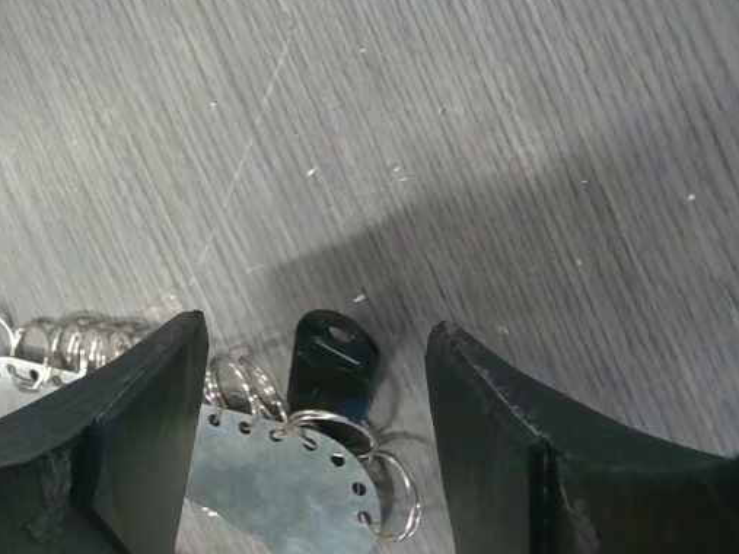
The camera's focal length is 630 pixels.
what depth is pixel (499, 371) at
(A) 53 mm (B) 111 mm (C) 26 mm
B
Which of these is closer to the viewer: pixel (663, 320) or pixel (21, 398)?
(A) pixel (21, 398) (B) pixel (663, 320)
B
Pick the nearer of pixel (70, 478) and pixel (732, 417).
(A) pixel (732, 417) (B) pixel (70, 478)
B
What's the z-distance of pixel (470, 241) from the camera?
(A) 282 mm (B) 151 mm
B
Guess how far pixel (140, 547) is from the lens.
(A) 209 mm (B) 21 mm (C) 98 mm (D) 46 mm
C
